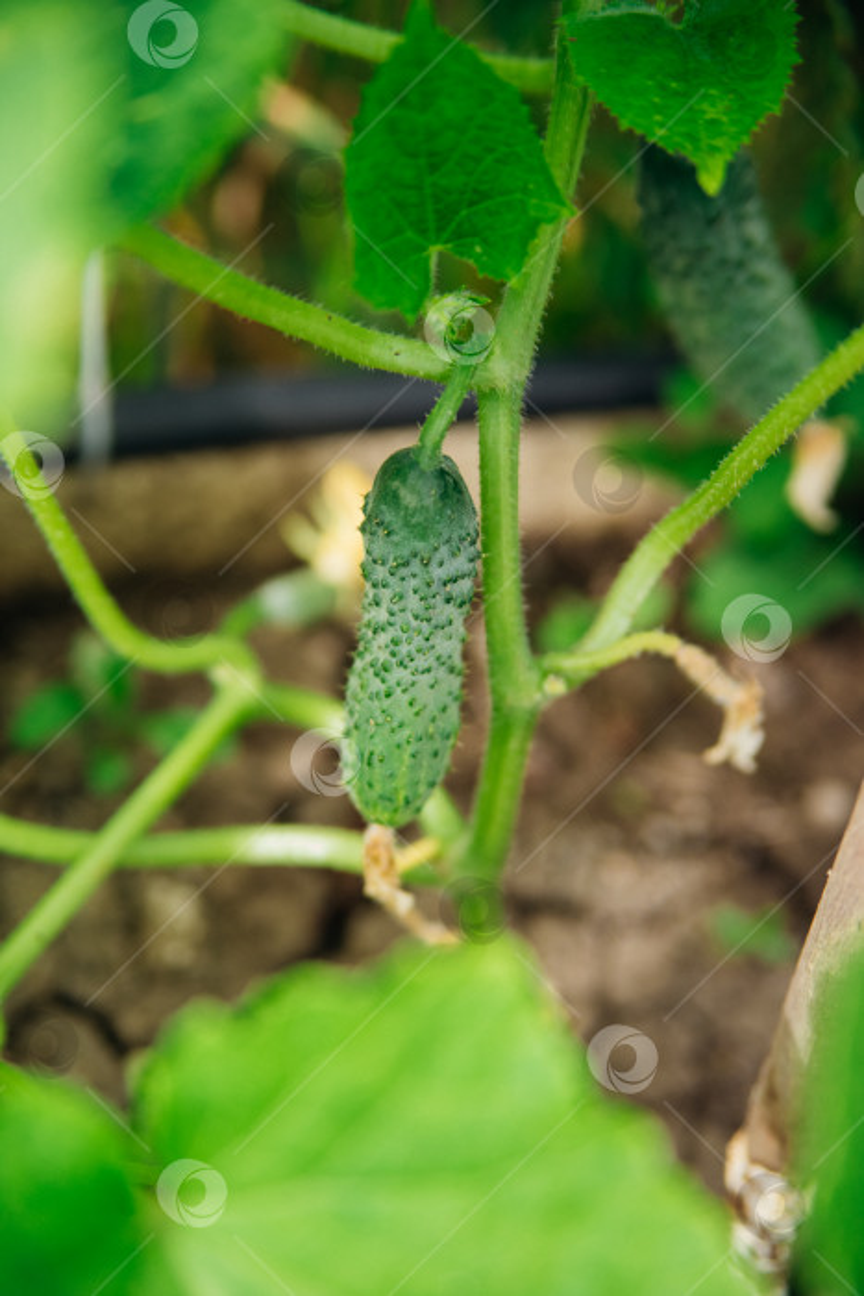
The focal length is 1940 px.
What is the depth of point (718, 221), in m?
0.48
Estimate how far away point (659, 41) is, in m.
0.38
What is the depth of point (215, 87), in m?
0.30
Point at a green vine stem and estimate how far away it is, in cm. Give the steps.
Position in the image: (504, 506)
Opposite edges: (481, 876), (563, 47)
Span in pixels = sqrt((563 - 481)**2 + (876 - 47)**2) = 833 px
Physical span ~ 18.6 cm
Depth = focal length * physical span / span in pixels = 1940 * 18.6 / 833 = 43.3 cm
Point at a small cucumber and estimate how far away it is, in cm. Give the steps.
Position in the image: (409, 635)
Opposite edges: (391, 824), (439, 458)
Span in pixels = sqrt((439 - 391)**2 + (824 - 458)**2) = 369 px
Physical span ~ 8.3 cm
Depth = focal length * physical span / span in pixels = 1940 * 8.3 / 369 = 43.6 cm
